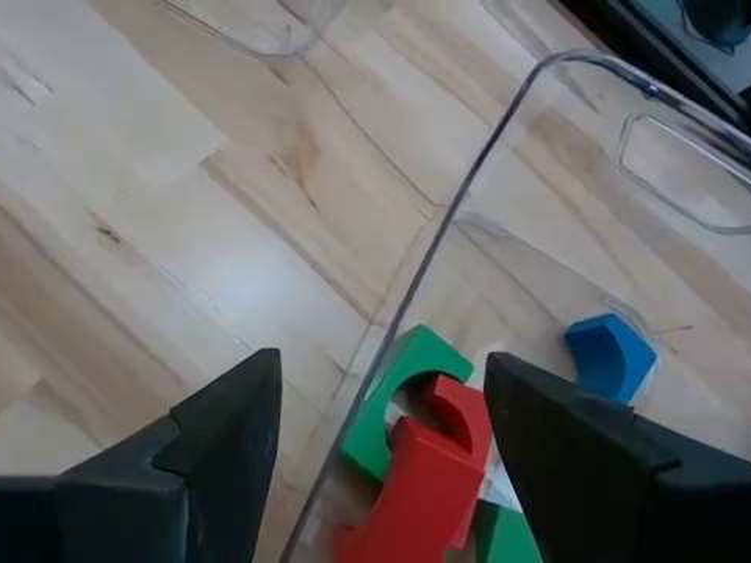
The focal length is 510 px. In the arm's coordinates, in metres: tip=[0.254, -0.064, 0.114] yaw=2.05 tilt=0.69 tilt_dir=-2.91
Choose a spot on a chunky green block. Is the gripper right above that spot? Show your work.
Chunky green block: pixel (421, 354)
Where the gripper would land: (312, 406)
Offset right in the picture ~ 0.040 m
Offset up in the picture ~ 0.020 m
Picture right, in the arm's axes = (cos(yaw), sin(yaw)) = (cos(2.05), sin(2.05)) = (-0.461, 0.887)
Picture up, in the arm's axes = (-sin(yaw), cos(yaw)) = (-0.887, -0.461)
Move = offset right * picture right + offset up * picture up = 0.040 * (-0.461, 0.887) + 0.020 * (-0.887, -0.461) = (-0.036, 0.026) m
New position = tip + move = (0.254, -0.064) + (-0.036, 0.026) = (0.218, -0.038) m
Length of the move = sqrt((-0.036)**2 + 0.026**2) = 0.044 m
Lined up (within 0.02 m)? 0.044 >= 0.02, so no
